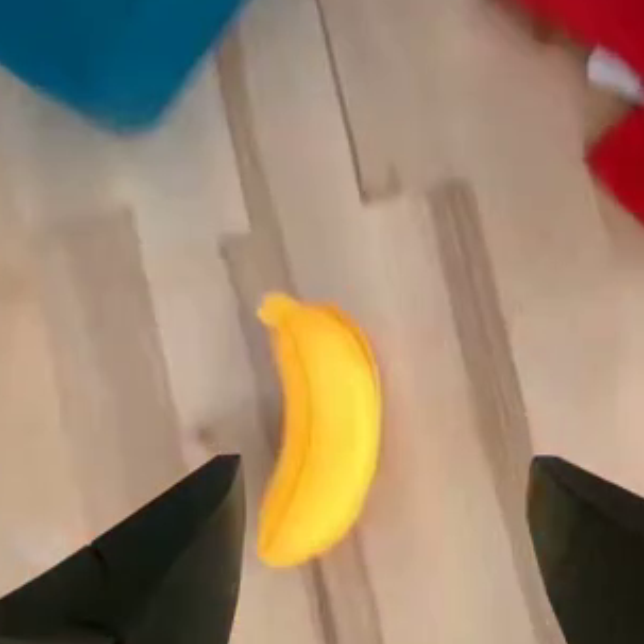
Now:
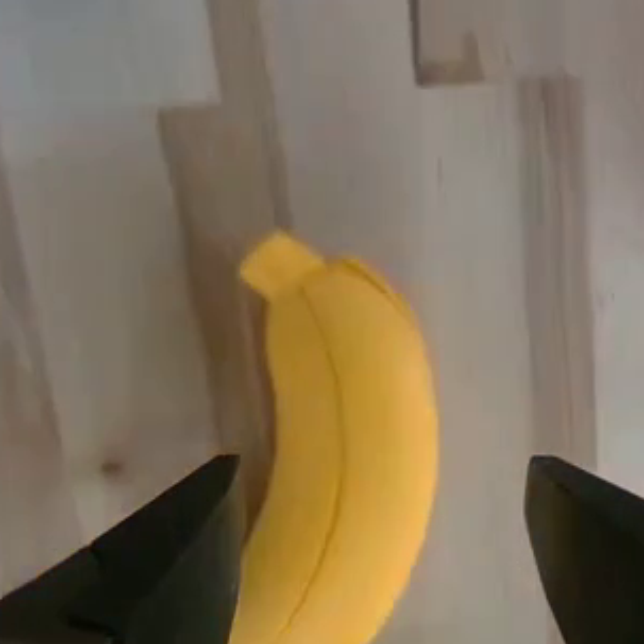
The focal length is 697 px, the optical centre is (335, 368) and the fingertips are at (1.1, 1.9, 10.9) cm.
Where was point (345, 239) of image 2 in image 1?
[328, 298]
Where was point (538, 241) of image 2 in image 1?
[458, 284]
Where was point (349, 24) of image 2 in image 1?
[319, 178]
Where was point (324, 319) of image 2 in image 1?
[297, 339]
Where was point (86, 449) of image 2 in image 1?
[190, 424]
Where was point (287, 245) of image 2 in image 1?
[281, 298]
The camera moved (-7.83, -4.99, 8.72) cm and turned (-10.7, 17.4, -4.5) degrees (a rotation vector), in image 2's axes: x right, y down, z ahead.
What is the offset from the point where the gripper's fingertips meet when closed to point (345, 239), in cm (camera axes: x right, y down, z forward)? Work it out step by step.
In image 1: (328, 298)
Lens distortion: small
Without the rotation = (328, 298) rotated by (10.7, -17.4, 4.5) degrees = (116, 145)
Shift in x = 116 - 345 = -229 px
Pixels from centre = 116 - 335 = -219 px
Depth = (focal length * move right - pixels from centre * move ahead) / shift = (697 * (-7.83) - (-219) * 8.72) / (-229) = (-5457.51 - (-1909.68)) / (-229) = -3547.83 / (-229) = 15.5 cm
Right of the camera = (x - centre x) * depth / focal length = (345 - 335) * 15.5 / 697 = 0.2 cm
Down from the camera = (y - centre y) * depth / focal length = (239 - 368) * 15.5 / 697 = -2.9 cm
Offset = (right, down, depth) - fingertips = (0.2, -2.9, 15.5) - (1.1, 1.9, 10.9) = (-0.9, -4.8, 4.6) cm
Would closing now pinch that exact spot? no
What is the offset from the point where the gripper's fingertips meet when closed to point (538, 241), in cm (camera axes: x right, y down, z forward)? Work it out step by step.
In image 1: (458, 284)
Lens distortion: small
Without the rotation = (458, 284) rotated by (10.7, -17.4, 4.5) degrees = (257, 150)
Shift in x = 257 - 538 = -281 px
Pixels from centre = 257 - 335 = -78 px
Depth = (focal length * move right - pixels from centre * move ahead) / shift = (697 * (-7.83) - (-78) * 8.72) / (-281) = (-5457.51 - (-680.16)) / (-281) = -4777.35 / (-281) = 17.0 cm
Right of the camera = (x - centre x) * depth / focal length = (538 - 335) * 17.0 / 697 = 5.0 cm
Down from the camera = (y - centre y) * depth / focal length = (241 - 368) * 17.0 / 697 = -3.1 cm
Offset = (right, down, depth) - fingertips = (5.0, -3.1, 17.0) - (1.1, 1.9, 10.9) = (3.9, -5.0, 6.1) cm
Would closing now pinch that exact spot? no
